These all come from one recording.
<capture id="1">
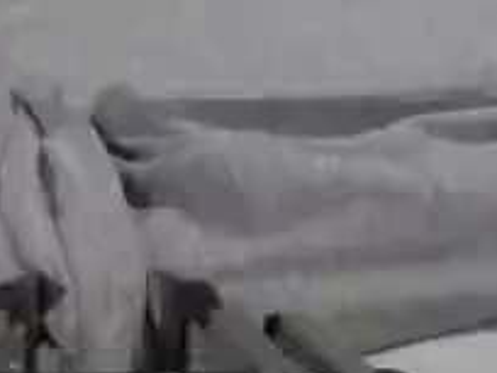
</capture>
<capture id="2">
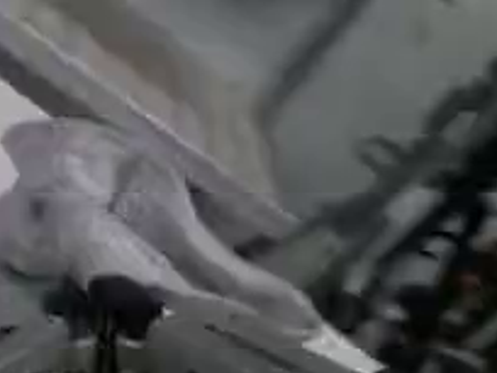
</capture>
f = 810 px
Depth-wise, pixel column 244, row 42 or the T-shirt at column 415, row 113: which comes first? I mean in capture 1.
The T-shirt at column 415, row 113
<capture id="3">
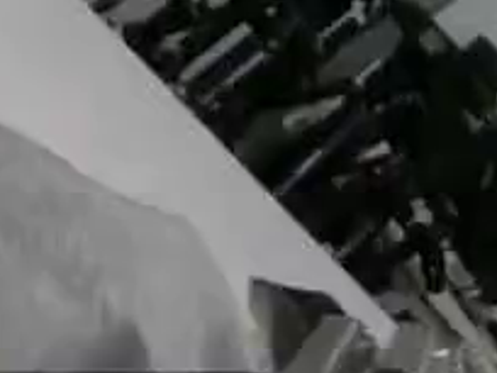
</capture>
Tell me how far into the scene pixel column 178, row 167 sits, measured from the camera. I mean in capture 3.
55.5 centimeters
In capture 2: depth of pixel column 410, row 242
126.9 centimeters
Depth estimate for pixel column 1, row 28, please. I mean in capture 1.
39.2 centimeters
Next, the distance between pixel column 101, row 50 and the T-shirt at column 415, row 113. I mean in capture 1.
14.2 centimeters
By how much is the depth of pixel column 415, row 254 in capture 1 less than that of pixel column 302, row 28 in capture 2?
110.7 centimeters
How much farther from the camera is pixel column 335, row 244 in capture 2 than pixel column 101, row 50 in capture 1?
63.5 centimeters
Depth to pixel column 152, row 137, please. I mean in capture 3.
53.4 centimeters
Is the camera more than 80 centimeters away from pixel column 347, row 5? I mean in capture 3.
Yes
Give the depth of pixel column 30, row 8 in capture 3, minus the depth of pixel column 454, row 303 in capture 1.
23.8 centimeters
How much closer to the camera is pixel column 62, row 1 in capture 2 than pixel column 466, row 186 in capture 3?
60.6 centimeters
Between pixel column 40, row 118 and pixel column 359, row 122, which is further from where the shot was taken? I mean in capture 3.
Pixel column 359, row 122
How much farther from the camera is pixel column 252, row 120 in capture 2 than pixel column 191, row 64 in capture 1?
96.1 centimeters
